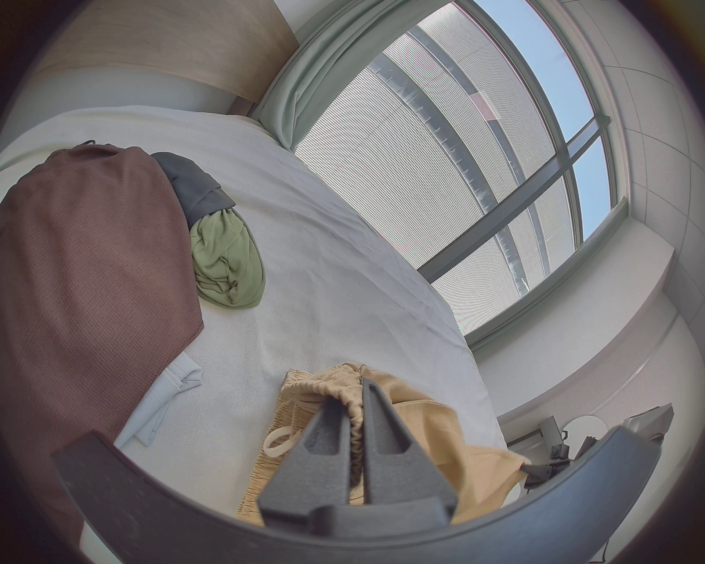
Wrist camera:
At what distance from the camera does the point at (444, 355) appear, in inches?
25.7
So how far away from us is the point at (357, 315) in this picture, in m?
0.390
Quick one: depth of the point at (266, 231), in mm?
334
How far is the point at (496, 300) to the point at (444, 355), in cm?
143.8
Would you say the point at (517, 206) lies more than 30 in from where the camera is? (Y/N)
Y
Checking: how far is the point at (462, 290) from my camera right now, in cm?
153.2
